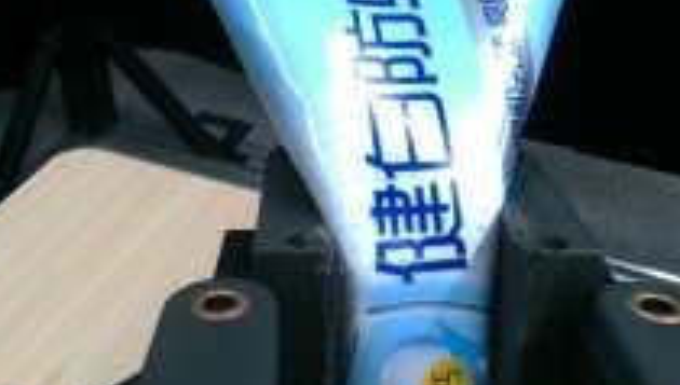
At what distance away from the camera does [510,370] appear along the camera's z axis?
0.082 meters

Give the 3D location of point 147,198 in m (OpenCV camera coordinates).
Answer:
(-0.128, 0.004, 0.470)

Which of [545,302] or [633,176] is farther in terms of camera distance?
[633,176]

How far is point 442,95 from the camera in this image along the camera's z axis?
0.088 meters

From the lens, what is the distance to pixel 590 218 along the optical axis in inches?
57.25

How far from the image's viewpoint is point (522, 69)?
0.090 meters

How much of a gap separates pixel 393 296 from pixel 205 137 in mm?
1422

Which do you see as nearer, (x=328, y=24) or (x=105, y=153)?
(x=328, y=24)

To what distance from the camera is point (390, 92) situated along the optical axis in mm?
87

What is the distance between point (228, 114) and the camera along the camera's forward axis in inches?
67.14

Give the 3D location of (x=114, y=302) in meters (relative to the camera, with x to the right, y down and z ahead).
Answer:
(-0.127, 0.062, 0.401)

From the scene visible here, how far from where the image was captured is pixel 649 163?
125.2cm

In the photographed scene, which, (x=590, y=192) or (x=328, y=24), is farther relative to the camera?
(x=590, y=192)

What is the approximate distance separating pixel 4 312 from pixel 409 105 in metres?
0.370

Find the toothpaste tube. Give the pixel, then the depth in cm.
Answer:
(409, 147), 8.6 cm

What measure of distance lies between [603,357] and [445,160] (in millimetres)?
29

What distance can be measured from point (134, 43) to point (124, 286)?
1187 millimetres

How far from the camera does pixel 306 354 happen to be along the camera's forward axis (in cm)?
8.0
